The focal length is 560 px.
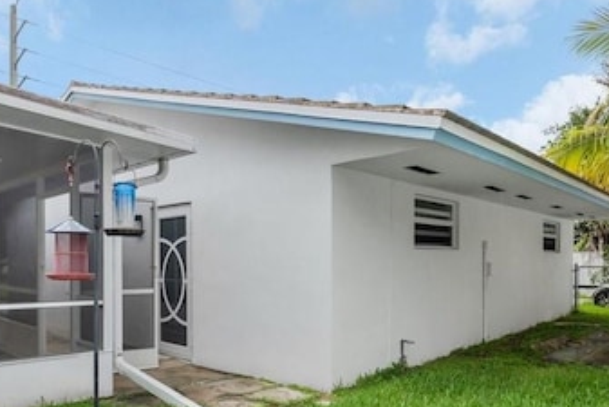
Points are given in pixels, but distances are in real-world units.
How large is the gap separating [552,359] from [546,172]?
298cm

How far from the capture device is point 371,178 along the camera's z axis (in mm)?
7422

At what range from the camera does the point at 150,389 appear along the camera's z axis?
5.91 meters

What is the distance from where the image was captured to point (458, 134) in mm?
5720

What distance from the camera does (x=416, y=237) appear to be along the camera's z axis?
855 cm

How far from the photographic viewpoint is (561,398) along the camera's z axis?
587 cm

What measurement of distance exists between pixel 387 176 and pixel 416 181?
73cm

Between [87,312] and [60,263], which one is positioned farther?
[87,312]

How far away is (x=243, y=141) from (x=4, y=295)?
3504 millimetres

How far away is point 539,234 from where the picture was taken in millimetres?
13857

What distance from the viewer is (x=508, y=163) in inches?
272

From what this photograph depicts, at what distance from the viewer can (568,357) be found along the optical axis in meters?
9.05

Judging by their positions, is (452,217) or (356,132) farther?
(452,217)

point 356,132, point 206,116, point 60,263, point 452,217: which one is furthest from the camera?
point 452,217

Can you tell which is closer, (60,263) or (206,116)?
(60,263)

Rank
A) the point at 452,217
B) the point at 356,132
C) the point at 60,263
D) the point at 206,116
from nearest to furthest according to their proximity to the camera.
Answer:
1. the point at 60,263
2. the point at 356,132
3. the point at 206,116
4. the point at 452,217

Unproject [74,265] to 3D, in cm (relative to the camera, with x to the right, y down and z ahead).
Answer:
(-151, 41, 356)

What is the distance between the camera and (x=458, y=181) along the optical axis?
331 inches

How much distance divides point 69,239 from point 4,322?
313 centimetres

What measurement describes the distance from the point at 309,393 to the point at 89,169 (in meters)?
3.89

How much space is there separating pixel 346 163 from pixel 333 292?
1496mm

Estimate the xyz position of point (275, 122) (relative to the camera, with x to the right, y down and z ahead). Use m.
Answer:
(-0.35, -0.91, 6.57)

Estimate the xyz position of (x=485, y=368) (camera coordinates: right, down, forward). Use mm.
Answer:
(2459, 2277, 7709)
